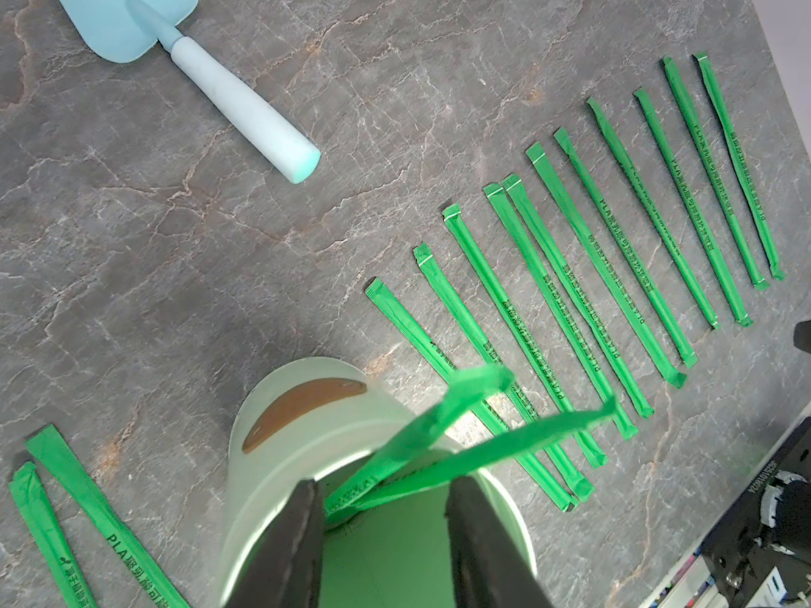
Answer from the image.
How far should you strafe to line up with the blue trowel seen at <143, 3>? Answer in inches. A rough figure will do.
Left: 5 in.
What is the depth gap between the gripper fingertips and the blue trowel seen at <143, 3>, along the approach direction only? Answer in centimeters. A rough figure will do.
22 cm.
